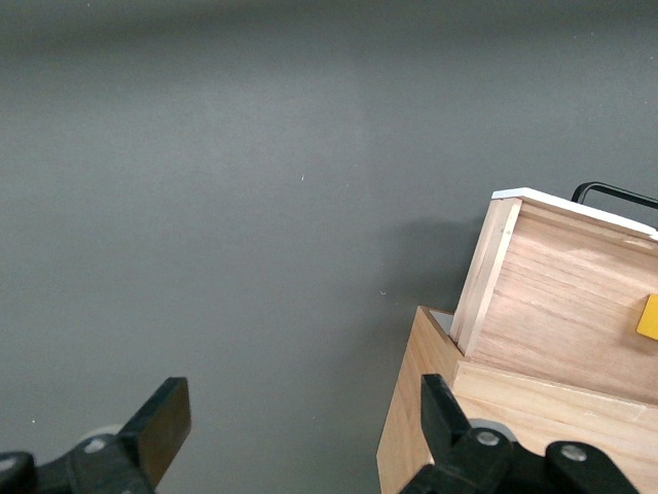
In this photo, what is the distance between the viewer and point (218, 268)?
593mm

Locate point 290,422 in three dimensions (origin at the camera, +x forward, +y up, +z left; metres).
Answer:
(0.632, -0.272, 0.066)

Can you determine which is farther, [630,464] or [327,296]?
[327,296]

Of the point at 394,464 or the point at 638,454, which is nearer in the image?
the point at 638,454

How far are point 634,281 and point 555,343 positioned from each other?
0.11 m

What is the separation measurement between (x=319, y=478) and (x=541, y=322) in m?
0.43

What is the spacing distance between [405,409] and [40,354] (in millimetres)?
567

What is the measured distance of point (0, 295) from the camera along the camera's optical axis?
1.990 feet

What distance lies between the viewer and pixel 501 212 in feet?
1.41

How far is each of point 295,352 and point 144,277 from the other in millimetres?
255

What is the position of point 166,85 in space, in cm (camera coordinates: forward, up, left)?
(55.1, 23.0, 23.2)

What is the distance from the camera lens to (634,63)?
0.54 m

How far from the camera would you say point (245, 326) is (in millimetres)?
607

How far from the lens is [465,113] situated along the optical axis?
0.55 meters

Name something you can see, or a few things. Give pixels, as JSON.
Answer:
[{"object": "block", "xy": [649, 317]}, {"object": "cabinet", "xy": [513, 422]}]

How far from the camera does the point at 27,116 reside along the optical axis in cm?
56.2

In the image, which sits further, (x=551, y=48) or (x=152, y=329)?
(x=152, y=329)

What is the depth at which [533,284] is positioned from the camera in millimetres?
452
